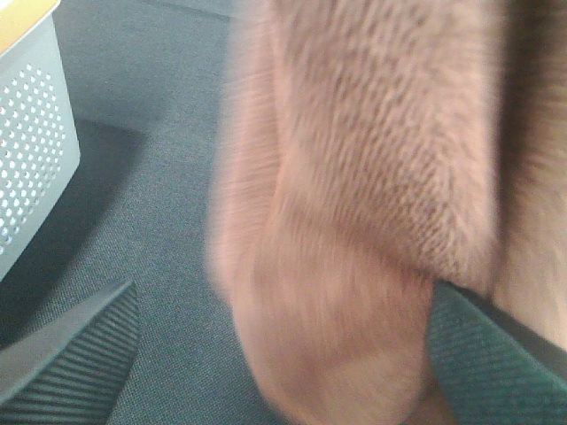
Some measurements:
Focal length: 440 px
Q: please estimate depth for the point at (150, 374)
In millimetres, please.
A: About 330 mm
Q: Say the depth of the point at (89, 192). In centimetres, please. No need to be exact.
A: About 44 cm
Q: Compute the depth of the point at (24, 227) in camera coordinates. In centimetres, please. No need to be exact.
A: About 37 cm
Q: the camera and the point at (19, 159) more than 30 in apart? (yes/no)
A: No
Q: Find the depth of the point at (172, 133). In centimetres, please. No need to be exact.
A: About 52 cm
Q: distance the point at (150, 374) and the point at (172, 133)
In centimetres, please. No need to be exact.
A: About 29 cm
